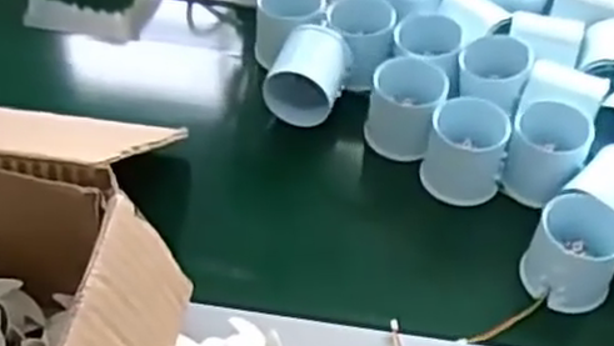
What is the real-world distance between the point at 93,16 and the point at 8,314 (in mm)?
434

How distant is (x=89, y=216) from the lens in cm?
41.8

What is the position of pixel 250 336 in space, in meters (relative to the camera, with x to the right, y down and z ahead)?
(-0.032, 0.093, 0.500)

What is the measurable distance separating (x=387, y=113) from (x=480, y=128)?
7.2 centimetres

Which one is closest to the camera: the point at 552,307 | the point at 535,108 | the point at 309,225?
the point at 552,307

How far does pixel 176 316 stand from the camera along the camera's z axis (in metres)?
0.44

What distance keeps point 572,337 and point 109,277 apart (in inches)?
12.31

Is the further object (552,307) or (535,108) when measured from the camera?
(535,108)

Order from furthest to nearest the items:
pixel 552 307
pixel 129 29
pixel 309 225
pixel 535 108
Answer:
pixel 309 225 → pixel 129 29 → pixel 535 108 → pixel 552 307

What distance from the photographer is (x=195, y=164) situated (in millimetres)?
945

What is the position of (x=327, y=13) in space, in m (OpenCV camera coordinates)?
(0.015, -0.119, 0.658)

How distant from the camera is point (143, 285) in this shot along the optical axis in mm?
412

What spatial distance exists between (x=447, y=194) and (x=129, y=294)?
0.912ft

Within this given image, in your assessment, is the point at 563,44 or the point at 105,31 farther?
the point at 105,31

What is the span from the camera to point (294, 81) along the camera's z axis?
63.7 centimetres

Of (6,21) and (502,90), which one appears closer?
(502,90)

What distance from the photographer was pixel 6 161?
430mm

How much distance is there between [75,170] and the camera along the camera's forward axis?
42.9 centimetres

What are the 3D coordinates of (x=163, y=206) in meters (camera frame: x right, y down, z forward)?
(-0.100, 0.024, 0.613)

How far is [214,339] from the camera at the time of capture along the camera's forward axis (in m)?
0.49

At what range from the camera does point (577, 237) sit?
0.54 metres

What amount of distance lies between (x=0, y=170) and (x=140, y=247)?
8.0 centimetres

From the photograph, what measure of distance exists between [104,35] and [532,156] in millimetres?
448
